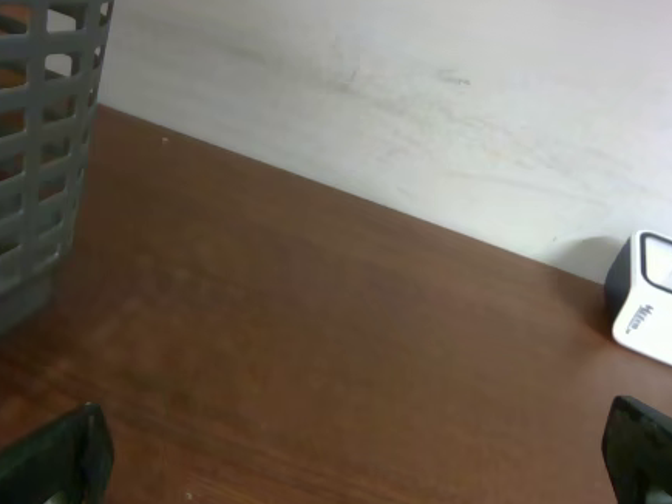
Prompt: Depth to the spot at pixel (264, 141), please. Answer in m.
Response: 0.646 m.

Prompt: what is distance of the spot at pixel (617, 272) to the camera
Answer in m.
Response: 0.541 m.

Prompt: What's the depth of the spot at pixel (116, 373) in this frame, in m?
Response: 0.311 m.

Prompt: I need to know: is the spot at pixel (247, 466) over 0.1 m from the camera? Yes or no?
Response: Yes.

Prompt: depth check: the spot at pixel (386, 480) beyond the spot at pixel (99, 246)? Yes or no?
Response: No.

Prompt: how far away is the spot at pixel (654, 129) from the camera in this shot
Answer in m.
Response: 0.522 m.

